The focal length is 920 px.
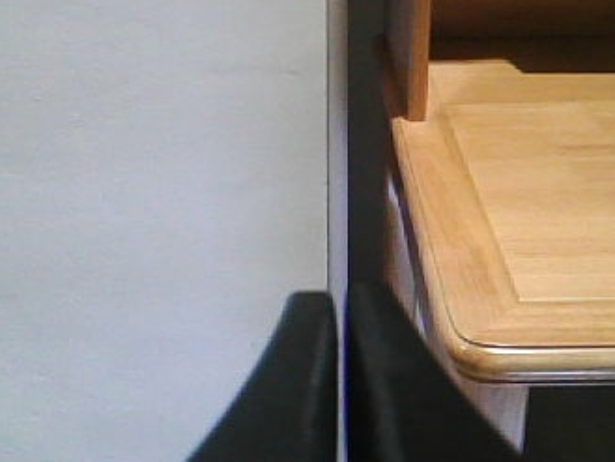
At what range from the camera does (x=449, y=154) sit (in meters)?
0.675

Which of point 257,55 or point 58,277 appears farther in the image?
point 58,277

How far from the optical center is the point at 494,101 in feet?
2.495

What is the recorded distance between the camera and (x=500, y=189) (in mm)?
622

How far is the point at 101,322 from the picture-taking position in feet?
2.713

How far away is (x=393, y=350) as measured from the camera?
10.0 cm

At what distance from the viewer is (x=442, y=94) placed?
781 millimetres

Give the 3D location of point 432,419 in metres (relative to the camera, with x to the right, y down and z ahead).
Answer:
(0.011, 0.017, 0.087)

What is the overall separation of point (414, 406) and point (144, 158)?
0.681 meters

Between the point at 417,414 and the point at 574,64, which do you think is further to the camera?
the point at 574,64

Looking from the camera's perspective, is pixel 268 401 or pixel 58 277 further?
pixel 58 277

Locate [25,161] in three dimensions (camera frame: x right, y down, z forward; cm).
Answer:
(-22.7, -5.6, 75.4)

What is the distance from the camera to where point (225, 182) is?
76.0 cm

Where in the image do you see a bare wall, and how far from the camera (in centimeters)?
(36, 85), 72.1 centimeters

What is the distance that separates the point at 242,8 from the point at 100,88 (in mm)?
131

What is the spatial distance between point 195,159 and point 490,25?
34.8 cm

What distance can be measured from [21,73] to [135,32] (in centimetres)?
9.6

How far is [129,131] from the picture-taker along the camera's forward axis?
73.9cm
